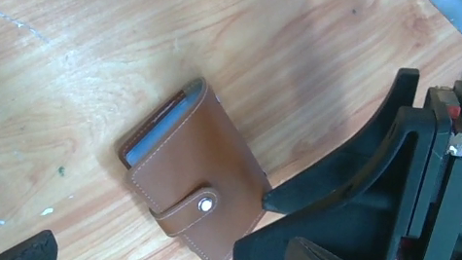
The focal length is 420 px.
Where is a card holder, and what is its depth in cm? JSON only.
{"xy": [197, 178], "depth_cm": 25.7}
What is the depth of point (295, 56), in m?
0.289
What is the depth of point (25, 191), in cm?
23.5
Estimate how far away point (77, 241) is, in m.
0.261
